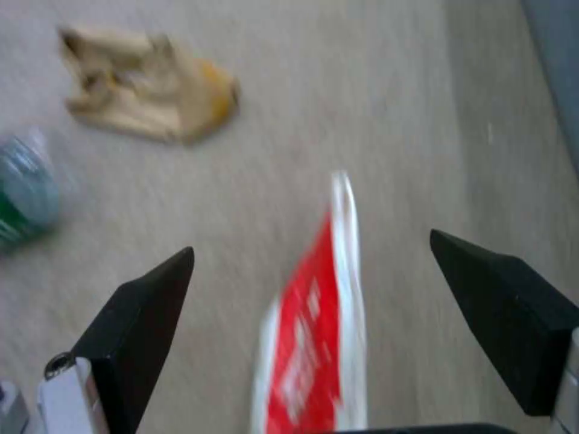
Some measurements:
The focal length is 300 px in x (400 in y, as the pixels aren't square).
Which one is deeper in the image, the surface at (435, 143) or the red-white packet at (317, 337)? surface at (435, 143)
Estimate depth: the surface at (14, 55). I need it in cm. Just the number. 37
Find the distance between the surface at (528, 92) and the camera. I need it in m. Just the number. 0.38
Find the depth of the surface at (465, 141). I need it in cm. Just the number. 34
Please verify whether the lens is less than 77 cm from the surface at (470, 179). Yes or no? yes
